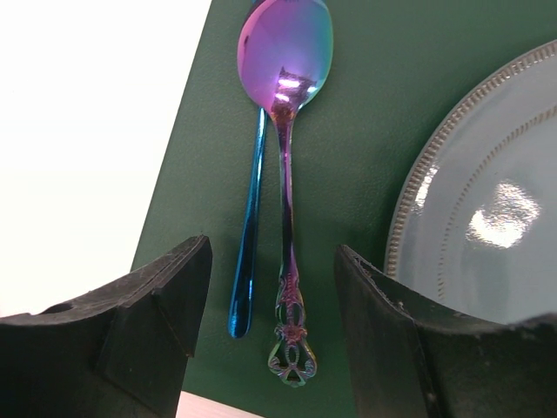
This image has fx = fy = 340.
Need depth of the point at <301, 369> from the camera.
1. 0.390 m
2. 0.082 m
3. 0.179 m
3. 0.179 m
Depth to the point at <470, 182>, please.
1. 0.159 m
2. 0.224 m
1. 0.159 m
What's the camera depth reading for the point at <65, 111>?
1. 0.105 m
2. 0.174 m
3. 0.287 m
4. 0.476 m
2. 0.174 m
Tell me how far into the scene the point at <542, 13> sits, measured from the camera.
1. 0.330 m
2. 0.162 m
2. 0.162 m
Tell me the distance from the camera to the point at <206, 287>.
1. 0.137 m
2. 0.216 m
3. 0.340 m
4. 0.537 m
1. 0.137 m
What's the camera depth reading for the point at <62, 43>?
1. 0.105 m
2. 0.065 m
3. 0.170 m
3. 0.170 m
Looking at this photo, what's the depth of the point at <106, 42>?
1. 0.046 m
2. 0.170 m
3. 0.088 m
2. 0.170 m
